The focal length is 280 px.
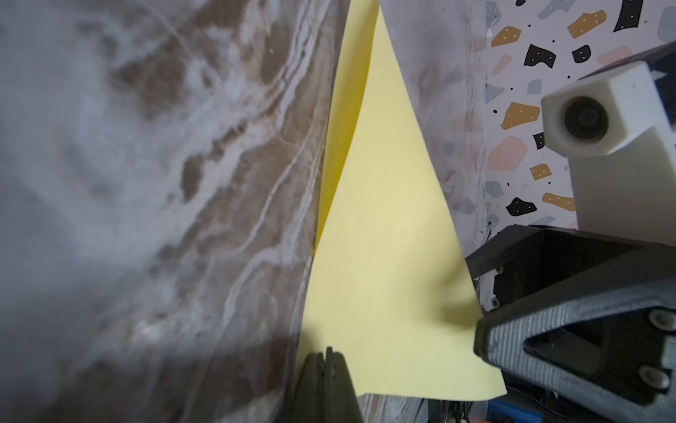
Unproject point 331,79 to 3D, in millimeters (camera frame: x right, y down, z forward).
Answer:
(-2, -36, 80)

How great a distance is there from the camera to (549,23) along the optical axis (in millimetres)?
457

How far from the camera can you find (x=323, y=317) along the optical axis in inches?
3.24

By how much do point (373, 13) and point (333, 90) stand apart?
0.038m

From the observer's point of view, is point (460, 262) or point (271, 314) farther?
point (460, 262)

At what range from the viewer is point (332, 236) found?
0.274 ft

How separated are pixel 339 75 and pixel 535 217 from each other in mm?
570

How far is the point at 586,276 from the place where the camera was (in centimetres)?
10.9

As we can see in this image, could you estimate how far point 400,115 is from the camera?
0.346ft

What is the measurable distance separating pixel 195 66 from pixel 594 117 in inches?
6.46

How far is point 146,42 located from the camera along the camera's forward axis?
0.139 ft

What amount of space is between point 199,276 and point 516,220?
1.988ft

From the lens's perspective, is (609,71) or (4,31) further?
(609,71)

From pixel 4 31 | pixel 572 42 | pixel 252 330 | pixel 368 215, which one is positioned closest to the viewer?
pixel 4 31

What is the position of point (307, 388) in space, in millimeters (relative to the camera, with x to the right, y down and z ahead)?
(-8, 41, 69)

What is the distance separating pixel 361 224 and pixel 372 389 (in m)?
0.057

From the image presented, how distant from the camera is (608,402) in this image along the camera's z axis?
0.105 meters

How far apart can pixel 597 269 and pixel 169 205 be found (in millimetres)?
144

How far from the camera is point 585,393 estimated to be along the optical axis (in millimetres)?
106

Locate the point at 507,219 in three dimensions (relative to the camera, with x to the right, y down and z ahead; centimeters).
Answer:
(32.1, 1.5, 54.5)

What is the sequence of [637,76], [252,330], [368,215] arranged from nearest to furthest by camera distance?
[252,330] < [368,215] < [637,76]

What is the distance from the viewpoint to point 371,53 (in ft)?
0.311
